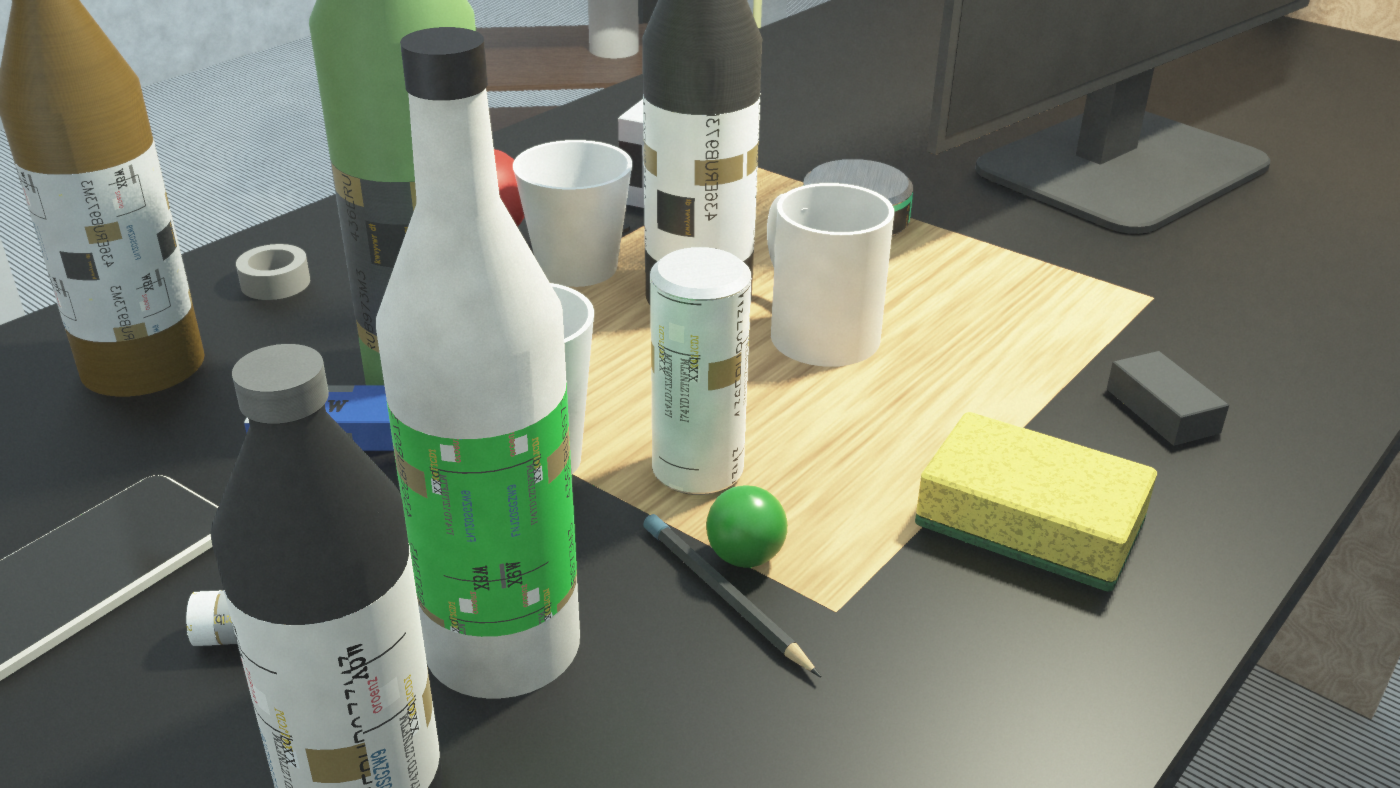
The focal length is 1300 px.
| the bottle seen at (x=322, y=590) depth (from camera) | 45.7 cm. |
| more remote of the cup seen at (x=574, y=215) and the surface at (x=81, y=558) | The cup seen at (x=574, y=215). |
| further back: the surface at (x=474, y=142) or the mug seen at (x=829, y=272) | The mug seen at (x=829, y=272). |
